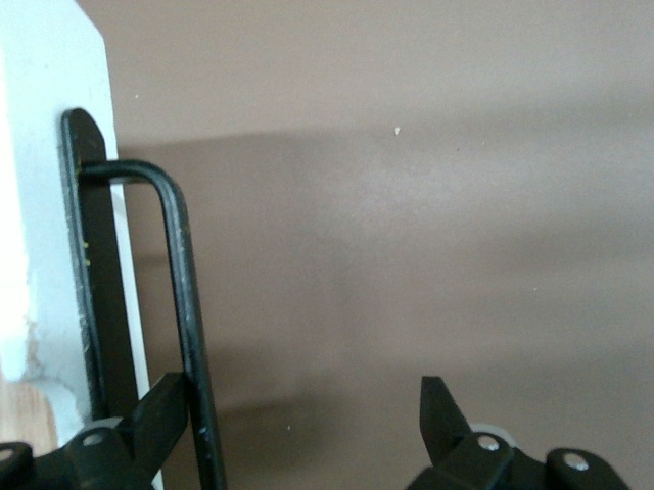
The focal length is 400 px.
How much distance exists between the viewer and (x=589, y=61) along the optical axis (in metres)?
0.33

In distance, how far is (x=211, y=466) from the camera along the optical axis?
14.2 cm

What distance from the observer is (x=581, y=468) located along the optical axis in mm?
93

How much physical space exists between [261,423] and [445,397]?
0.653ft

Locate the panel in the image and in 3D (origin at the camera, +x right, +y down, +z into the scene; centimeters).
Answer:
(46, 204), at (-9.4, -1.5, 13.1)

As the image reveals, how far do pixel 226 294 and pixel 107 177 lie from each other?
0.16 meters

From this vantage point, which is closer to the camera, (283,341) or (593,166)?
(283,341)

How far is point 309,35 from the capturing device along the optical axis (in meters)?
0.31

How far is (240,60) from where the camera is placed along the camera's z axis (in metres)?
0.30

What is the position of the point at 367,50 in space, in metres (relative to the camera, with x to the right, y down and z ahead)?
(0.029, -0.158, 0.312)

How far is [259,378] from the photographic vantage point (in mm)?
292

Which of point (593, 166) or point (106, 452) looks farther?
point (593, 166)

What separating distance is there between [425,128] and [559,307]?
0.584 feet

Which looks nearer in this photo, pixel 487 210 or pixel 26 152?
pixel 26 152

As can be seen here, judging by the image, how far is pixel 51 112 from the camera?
140 millimetres

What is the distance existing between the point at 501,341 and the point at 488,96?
196 millimetres

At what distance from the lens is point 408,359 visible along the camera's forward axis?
0.986 ft

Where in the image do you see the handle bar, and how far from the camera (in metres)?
[185,307], 0.143 metres

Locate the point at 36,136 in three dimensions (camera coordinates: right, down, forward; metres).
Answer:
(-0.098, -0.038, 0.131)
